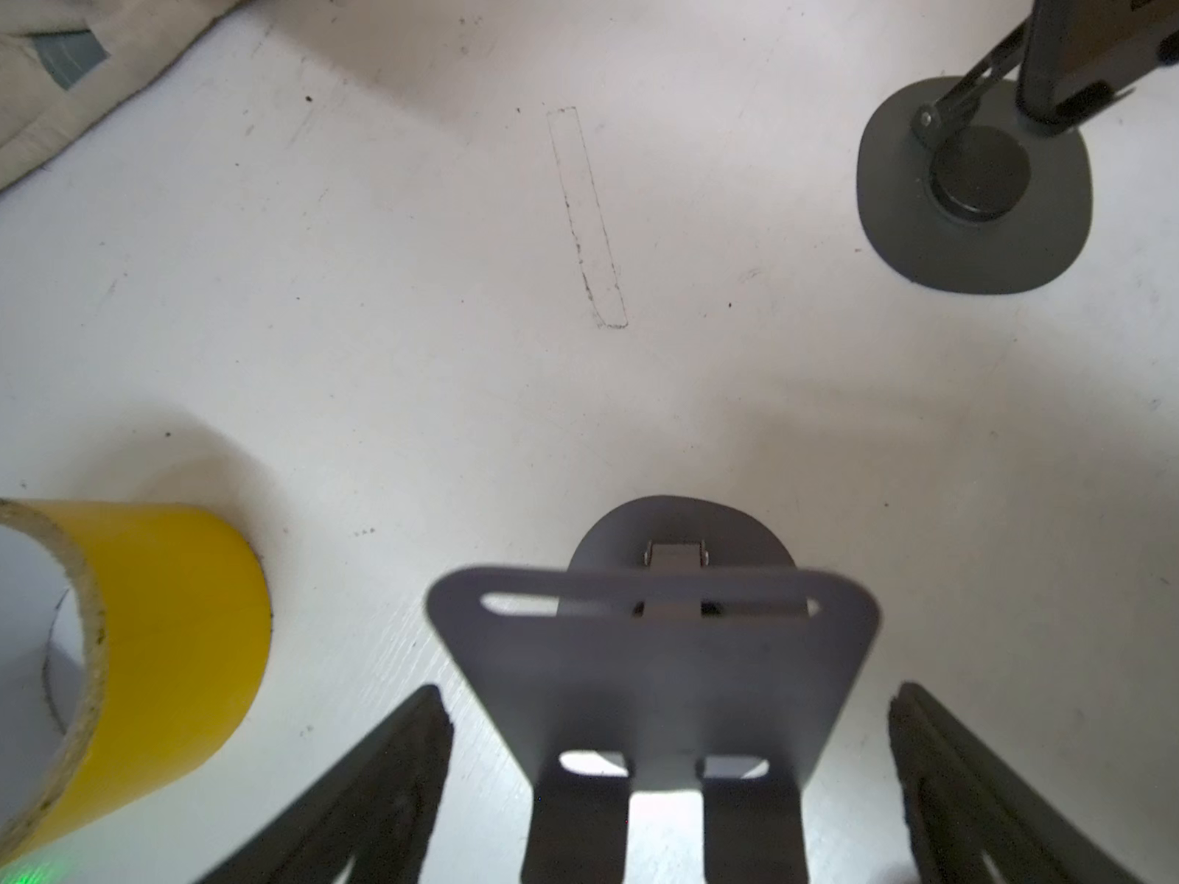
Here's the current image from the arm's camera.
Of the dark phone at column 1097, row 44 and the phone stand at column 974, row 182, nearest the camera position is the dark phone.
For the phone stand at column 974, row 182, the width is 0.087 m.
